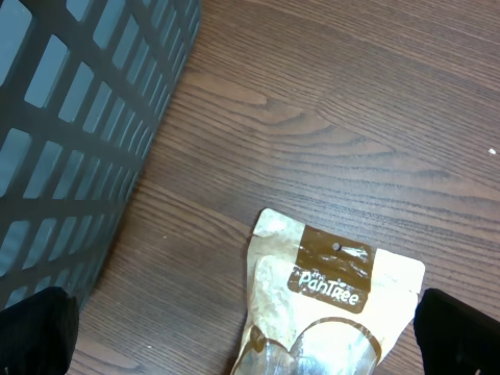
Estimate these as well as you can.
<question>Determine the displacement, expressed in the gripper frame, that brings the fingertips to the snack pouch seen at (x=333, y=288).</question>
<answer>3.5 inches right, then 5.5 inches down, then 6.3 inches forward.</answer>
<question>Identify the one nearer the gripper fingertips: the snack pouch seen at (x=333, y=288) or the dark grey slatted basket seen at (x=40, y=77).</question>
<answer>The dark grey slatted basket.</answer>
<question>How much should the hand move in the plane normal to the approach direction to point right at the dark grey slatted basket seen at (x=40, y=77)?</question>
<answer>2.8 inches left, then 2.1 inches up.</answer>
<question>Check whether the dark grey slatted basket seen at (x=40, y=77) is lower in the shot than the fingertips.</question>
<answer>No.</answer>
